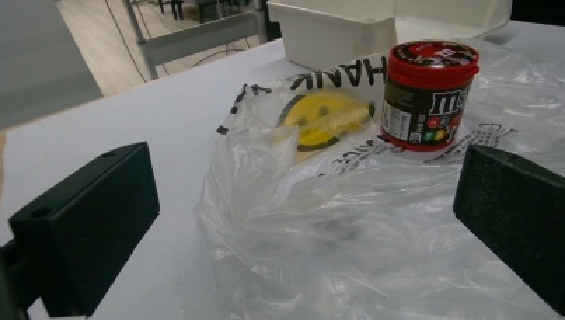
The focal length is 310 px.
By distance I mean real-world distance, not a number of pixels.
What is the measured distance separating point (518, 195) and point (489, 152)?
1.4cm

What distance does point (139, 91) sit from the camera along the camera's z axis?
1.396ft

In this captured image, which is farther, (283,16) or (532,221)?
(283,16)

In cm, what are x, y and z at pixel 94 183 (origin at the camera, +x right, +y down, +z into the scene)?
(-4.2, 0.5, 6.7)

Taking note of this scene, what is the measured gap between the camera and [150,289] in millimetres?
187

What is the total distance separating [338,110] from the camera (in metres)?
0.285

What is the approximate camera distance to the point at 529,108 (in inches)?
11.06

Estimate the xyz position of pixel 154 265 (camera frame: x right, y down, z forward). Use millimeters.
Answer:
(-84, 70, 200)

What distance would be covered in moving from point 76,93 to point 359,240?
1.499m

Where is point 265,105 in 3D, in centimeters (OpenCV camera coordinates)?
(-1.4, -4.5, 25.7)

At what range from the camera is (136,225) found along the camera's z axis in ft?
0.267

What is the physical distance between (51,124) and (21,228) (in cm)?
40.4

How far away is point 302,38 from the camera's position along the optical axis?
0.396m

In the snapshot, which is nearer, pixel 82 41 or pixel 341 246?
pixel 341 246

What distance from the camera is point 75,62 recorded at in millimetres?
1263

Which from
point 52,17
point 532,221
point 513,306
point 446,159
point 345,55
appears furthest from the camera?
point 52,17

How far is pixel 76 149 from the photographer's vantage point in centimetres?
32.1

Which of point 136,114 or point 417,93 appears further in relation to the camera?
point 136,114

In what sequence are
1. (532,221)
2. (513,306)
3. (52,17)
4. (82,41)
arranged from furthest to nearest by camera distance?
(82,41) → (52,17) → (513,306) → (532,221)

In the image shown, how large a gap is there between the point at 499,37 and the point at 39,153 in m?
0.664

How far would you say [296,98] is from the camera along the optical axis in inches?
10.87

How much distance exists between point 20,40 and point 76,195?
4.929 ft

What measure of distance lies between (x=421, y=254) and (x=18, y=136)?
17.41 inches
